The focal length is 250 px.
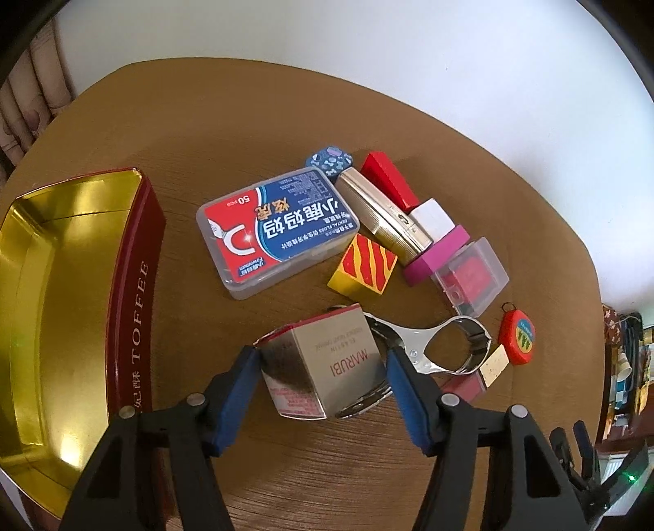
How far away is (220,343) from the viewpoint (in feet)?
0.493

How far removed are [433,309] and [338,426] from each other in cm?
11.8

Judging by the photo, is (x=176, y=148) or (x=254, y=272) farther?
(x=176, y=148)

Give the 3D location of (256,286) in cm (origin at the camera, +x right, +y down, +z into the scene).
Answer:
(-4.1, 0.4, 14.3)

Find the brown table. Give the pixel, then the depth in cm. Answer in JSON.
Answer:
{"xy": [245, 122], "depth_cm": 22.4}

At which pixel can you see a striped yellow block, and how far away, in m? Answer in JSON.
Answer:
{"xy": [363, 266], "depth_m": 0.155}

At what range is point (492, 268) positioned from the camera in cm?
20.1

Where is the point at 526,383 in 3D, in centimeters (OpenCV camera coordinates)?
(22.0, 11.5, 19.5)

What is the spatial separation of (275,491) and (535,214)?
50.6 cm

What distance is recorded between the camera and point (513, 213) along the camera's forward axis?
28.8 centimetres

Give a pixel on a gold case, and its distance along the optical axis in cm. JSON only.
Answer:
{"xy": [384, 213], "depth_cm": 17.8}

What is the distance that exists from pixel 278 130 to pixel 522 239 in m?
0.343

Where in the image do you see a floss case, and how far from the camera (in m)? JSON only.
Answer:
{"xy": [278, 228], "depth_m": 0.145}

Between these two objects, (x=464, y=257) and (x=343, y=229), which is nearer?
(x=343, y=229)

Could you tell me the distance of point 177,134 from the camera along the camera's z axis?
201mm

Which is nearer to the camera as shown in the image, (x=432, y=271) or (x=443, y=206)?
(x=432, y=271)

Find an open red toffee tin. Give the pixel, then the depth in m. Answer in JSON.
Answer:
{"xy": [138, 286], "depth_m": 0.121}

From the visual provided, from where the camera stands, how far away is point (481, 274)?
0.194 m

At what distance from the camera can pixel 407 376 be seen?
88 mm

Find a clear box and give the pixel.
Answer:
(469, 278)

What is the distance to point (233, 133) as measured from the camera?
0.214m

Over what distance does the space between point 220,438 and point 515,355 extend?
0.246 meters

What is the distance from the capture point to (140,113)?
0.203 meters
